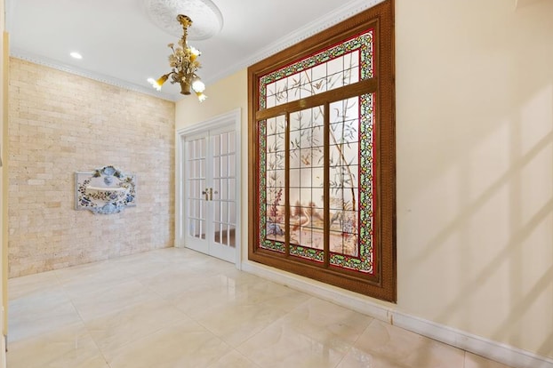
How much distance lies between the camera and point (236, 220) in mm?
3657

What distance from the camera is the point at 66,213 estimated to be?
11.8 feet

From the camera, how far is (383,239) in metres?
2.25

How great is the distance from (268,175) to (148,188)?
8.61 feet

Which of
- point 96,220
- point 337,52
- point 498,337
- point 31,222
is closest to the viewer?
point 498,337

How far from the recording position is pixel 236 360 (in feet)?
5.67

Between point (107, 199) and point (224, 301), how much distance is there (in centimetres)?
286

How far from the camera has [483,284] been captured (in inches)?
71.9

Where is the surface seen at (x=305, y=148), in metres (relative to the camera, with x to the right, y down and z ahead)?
(0.35, -0.43, 2.91)

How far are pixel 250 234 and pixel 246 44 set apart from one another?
257cm

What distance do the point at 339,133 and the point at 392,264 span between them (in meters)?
1.40

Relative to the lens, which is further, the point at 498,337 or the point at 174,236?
the point at 174,236

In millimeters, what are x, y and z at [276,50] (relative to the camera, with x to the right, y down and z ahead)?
(4, -1753, 3119)

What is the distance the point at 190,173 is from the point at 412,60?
160 inches

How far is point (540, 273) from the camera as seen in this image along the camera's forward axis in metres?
1.65

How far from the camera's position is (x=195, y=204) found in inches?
184

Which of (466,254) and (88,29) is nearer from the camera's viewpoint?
(466,254)

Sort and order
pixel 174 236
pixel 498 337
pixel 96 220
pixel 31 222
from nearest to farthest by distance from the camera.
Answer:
pixel 498 337 → pixel 31 222 → pixel 96 220 → pixel 174 236

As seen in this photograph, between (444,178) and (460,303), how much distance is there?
3.29ft

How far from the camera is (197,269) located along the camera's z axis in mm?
3580

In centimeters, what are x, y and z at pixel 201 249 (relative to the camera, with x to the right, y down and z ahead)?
(-141, 122, 449)

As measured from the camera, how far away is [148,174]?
454cm

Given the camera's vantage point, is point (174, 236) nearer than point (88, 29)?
No
